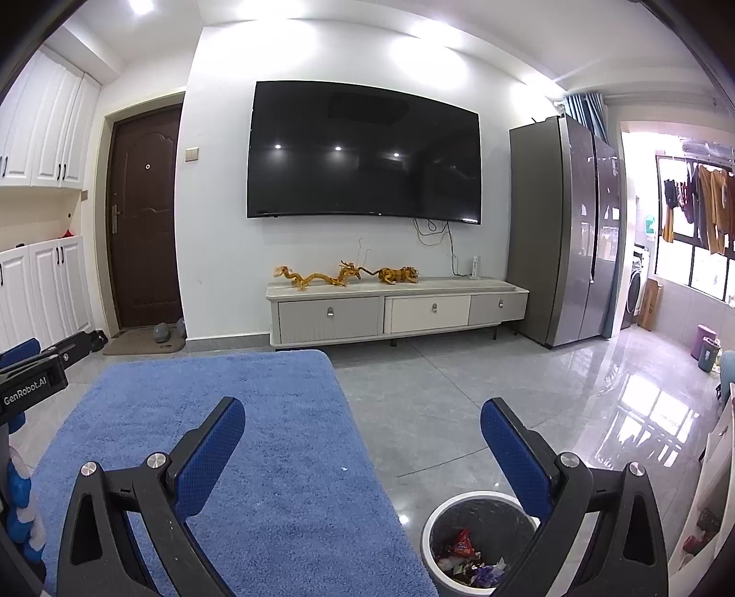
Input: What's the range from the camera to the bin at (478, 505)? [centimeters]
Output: Around 48.1cm
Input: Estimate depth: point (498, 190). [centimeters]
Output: Around 192.6cm
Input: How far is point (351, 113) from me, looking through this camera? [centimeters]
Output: Around 139.1cm
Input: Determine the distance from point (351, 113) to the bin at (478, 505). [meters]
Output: Around 1.930m
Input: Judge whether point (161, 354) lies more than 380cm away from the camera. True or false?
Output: False
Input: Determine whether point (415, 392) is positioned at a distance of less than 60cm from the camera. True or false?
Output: False
